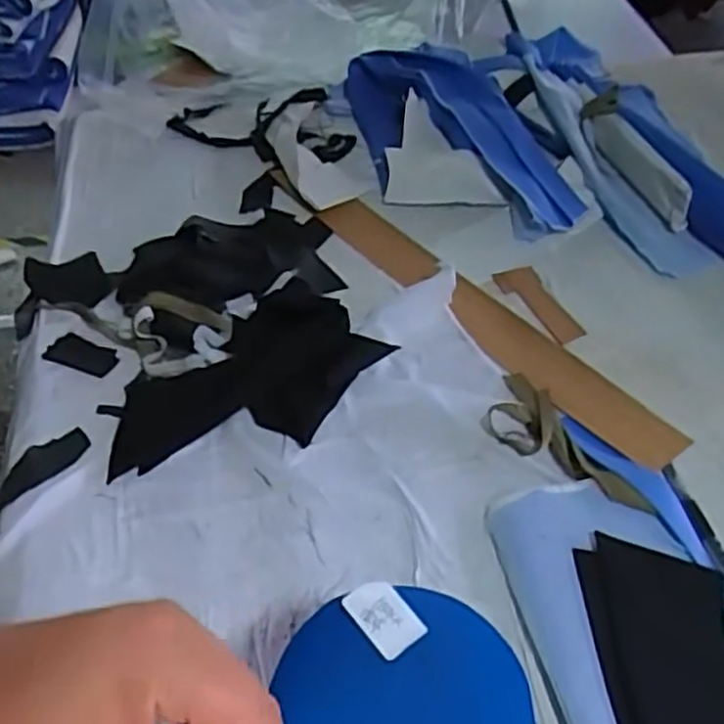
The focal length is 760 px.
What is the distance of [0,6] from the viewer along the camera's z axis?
95.7 centimetres

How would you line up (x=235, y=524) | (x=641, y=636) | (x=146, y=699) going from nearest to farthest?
(x=146, y=699), (x=641, y=636), (x=235, y=524)

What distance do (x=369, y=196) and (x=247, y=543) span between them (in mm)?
411

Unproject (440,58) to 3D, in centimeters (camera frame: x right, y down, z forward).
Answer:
(9.3, -35.8, 89.6)

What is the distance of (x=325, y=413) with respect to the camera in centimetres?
58.1

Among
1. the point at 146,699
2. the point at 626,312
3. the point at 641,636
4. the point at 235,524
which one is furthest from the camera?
the point at 626,312

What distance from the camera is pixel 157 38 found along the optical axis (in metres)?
1.123

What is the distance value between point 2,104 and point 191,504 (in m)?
0.717

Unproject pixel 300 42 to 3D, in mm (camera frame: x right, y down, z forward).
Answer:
(-78, -410, 976)

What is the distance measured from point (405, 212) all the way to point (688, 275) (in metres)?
0.280

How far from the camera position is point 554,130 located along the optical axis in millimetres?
856

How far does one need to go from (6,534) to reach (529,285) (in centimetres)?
47.7

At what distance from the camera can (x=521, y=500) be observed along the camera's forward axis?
0.529 m

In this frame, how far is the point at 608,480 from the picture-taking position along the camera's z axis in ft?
1.768

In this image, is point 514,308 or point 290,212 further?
point 290,212

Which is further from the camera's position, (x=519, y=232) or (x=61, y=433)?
(x=519, y=232)

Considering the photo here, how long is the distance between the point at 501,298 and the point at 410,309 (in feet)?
0.288

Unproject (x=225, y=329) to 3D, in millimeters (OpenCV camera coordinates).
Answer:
(-117, -28, 654)

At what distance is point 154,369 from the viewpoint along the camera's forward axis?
2.037 ft

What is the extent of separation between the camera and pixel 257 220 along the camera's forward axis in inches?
30.50

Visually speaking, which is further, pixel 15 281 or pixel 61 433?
pixel 15 281

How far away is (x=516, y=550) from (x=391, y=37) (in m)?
0.839

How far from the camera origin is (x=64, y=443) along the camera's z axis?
0.581 metres
